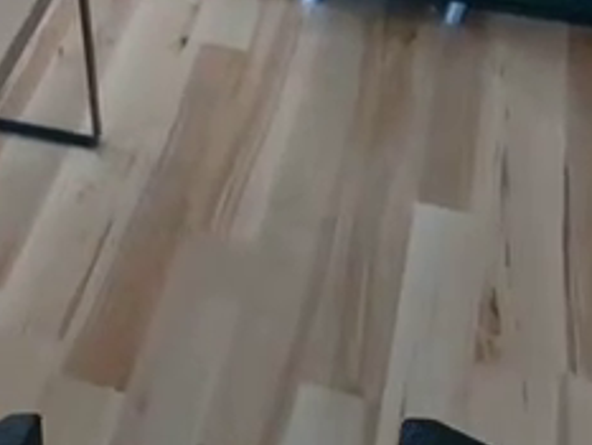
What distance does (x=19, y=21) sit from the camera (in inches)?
14.86

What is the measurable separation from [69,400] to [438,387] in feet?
0.645

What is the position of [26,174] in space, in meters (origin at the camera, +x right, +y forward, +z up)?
(-0.174, 0.519, 0.032)

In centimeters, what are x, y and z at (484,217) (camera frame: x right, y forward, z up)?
(11.2, 53.0, 0.2)

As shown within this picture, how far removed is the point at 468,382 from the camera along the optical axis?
453mm

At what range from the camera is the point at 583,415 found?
17.64 inches

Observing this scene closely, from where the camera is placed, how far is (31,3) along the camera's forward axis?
386mm

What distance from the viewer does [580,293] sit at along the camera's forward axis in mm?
499

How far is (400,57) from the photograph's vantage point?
62.2 cm

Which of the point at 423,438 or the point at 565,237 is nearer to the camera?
the point at 423,438

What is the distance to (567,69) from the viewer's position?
627 mm

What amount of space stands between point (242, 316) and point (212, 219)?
0.072 metres

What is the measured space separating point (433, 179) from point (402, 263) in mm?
72

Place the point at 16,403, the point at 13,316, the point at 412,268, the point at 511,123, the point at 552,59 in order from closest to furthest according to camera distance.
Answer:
the point at 16,403 < the point at 13,316 < the point at 412,268 < the point at 511,123 < the point at 552,59

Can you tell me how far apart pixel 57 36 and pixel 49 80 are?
4.7 cm

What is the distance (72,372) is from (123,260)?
0.080m

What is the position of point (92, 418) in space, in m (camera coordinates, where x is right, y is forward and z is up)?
(-0.106, 0.414, -0.102)

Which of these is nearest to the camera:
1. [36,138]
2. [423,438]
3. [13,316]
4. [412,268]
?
[423,438]

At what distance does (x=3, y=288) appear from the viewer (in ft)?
1.510

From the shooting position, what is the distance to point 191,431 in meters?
0.417

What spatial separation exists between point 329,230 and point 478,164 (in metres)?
0.114

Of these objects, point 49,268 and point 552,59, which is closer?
point 49,268

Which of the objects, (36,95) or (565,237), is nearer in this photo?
(565,237)
